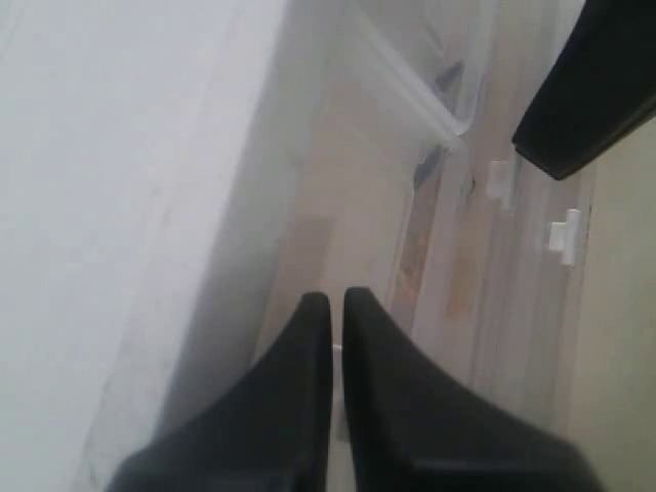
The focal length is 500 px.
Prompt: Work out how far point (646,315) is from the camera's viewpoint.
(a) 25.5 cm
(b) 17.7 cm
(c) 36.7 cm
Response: (a)

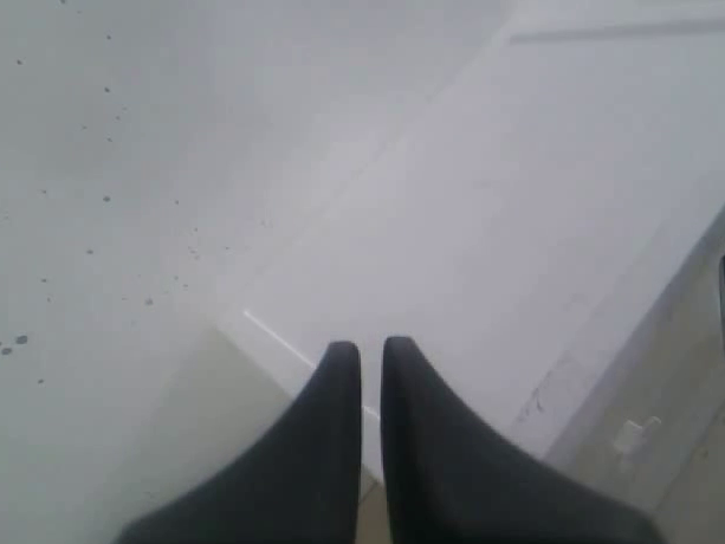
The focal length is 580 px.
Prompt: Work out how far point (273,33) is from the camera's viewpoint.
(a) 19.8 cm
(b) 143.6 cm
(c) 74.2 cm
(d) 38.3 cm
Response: (d)

